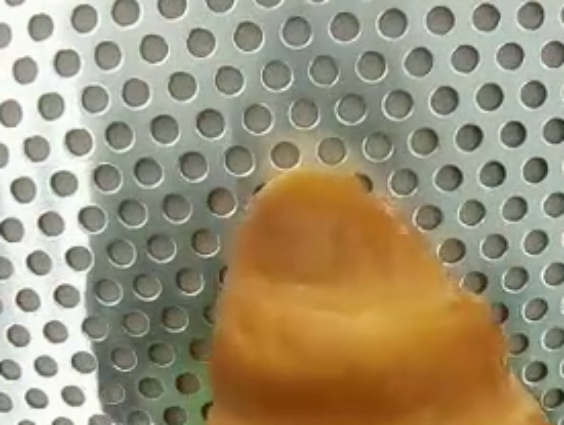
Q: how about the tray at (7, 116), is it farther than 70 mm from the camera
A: Yep.
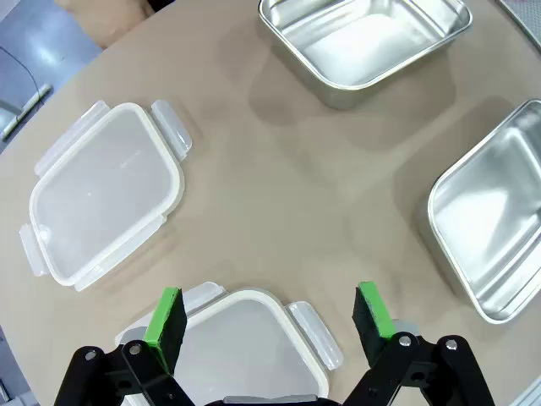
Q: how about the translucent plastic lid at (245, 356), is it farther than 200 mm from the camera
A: Yep.
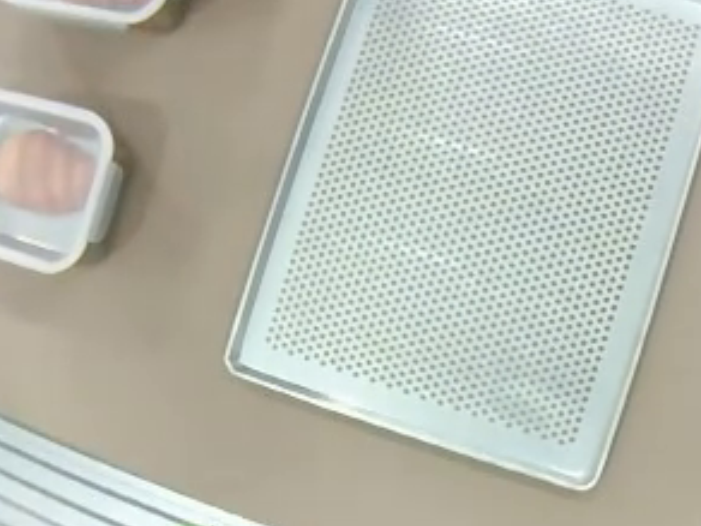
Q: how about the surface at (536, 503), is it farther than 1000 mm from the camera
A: Nope.
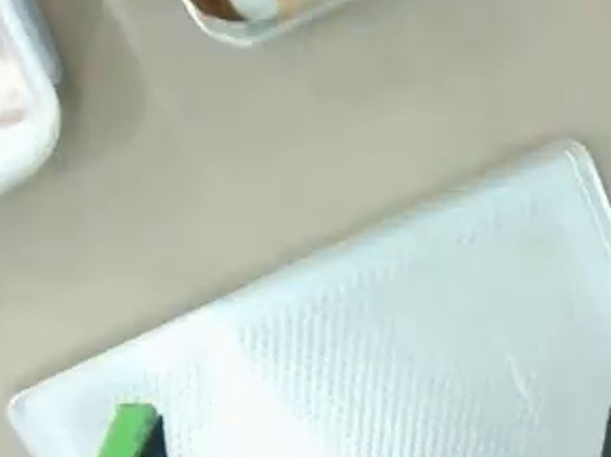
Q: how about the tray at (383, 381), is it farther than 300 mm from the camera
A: Yep.
